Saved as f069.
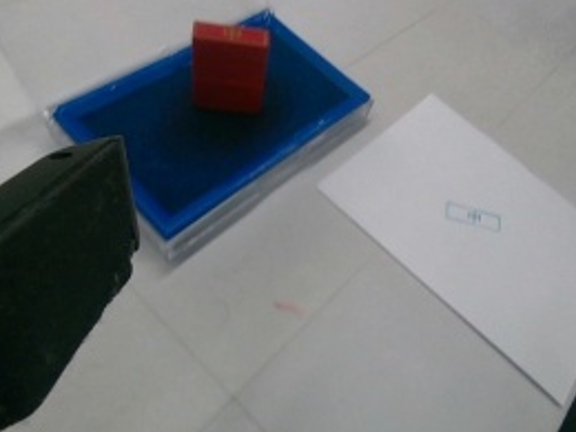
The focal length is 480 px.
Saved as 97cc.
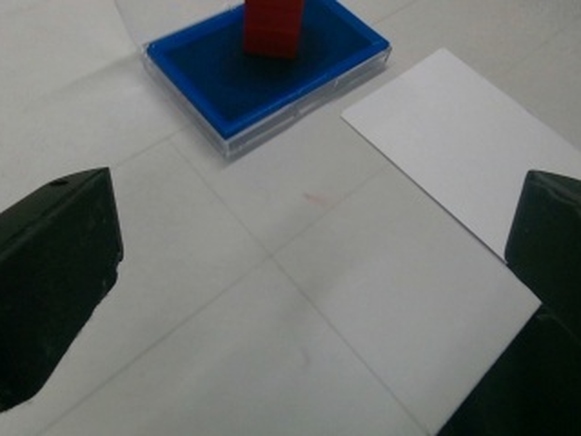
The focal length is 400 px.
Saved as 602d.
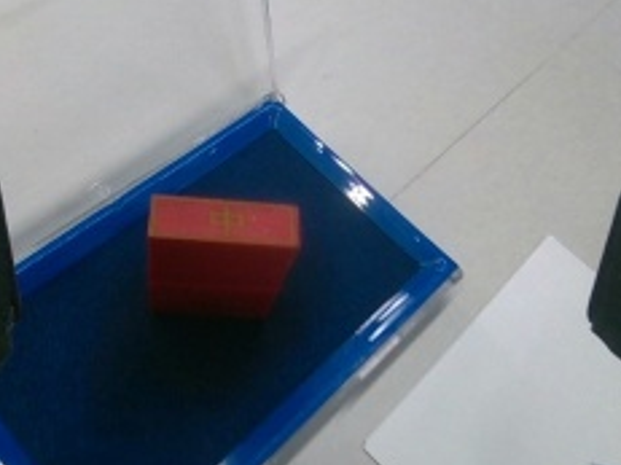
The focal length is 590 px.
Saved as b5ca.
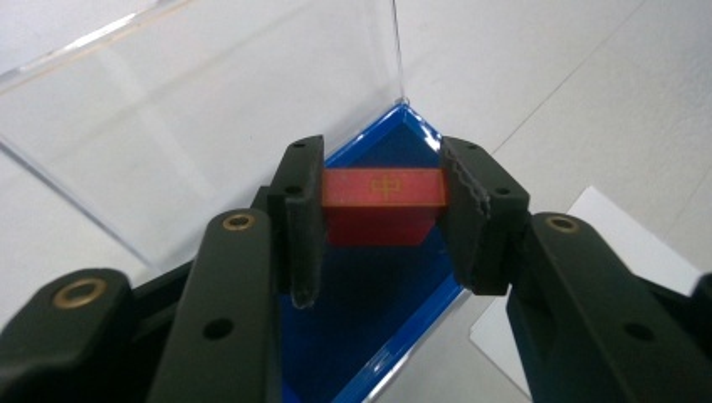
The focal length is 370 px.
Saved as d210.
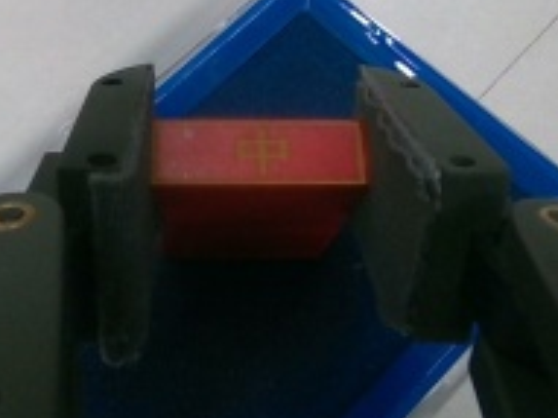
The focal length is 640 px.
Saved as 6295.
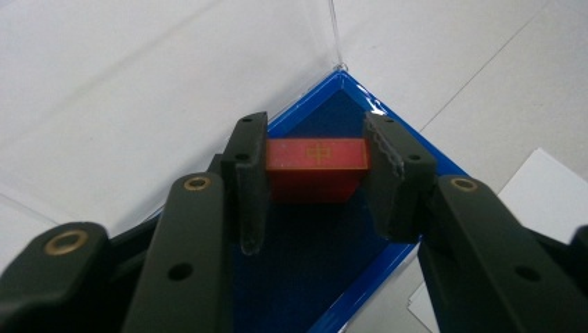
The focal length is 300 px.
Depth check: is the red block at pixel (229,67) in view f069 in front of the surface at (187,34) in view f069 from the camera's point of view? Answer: yes
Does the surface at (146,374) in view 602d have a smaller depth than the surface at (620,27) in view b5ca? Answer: yes
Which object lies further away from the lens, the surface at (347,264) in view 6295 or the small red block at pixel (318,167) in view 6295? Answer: the surface at (347,264) in view 6295
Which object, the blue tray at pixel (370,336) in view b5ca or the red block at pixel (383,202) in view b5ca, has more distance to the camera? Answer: the blue tray
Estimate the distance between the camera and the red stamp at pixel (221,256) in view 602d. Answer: 130 mm
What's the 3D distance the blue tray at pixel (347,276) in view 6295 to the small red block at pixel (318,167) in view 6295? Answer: 49 mm
